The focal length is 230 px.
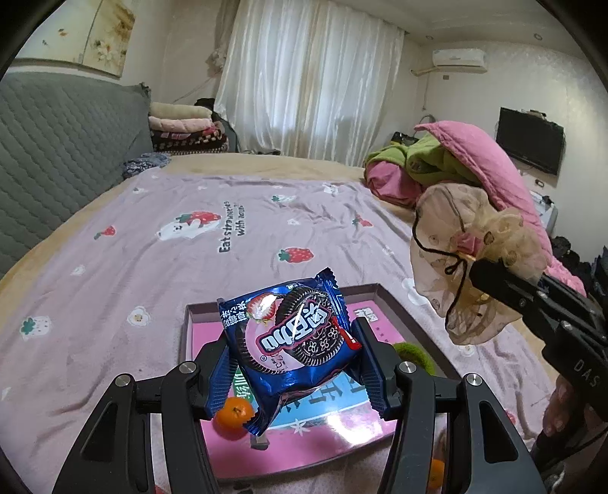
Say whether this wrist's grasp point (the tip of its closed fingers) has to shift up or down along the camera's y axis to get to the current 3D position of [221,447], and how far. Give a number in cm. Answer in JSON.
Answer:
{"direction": "down", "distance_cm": 14.1}

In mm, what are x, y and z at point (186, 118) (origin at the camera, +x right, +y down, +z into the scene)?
(-855, -1069, 1374)

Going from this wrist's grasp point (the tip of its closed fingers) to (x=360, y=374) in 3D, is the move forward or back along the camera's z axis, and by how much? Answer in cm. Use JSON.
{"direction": "back", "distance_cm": 3.4}

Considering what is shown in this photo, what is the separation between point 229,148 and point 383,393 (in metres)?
2.62

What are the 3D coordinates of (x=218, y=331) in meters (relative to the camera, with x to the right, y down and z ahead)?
(-0.109, 0.094, 0.290)

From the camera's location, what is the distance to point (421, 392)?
6.0 centimetres

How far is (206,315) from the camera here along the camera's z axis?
0.983 feet

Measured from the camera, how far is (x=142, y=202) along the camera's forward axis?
1.877ft

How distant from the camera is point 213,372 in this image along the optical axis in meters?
0.07

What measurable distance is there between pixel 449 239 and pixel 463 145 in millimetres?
708

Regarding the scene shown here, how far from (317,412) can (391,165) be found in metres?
1.01

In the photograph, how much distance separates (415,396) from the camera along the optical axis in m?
0.06

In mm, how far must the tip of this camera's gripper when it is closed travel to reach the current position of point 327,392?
152

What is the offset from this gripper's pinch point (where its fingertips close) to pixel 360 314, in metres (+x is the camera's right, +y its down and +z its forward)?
(0.093, 0.048, 0.215)

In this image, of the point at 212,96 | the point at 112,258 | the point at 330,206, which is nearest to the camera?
the point at 112,258

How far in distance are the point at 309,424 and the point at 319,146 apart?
2889 millimetres

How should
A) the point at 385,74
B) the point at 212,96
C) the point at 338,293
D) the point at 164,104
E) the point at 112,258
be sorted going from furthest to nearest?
1. the point at 385,74
2. the point at 212,96
3. the point at 164,104
4. the point at 112,258
5. the point at 338,293

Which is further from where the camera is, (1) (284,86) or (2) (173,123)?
(1) (284,86)

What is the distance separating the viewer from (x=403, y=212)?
0.84m

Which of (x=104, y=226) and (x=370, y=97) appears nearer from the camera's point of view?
(x=104, y=226)

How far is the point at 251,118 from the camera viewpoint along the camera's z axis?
7.265 feet

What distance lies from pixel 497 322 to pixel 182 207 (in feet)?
2.24

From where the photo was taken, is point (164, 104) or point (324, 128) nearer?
point (164, 104)

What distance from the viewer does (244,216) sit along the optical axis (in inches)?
23.03

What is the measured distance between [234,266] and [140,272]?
6.99 inches

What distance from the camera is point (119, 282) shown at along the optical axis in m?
0.31

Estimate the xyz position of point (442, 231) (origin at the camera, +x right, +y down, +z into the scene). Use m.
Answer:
(0.087, -0.018, 0.123)
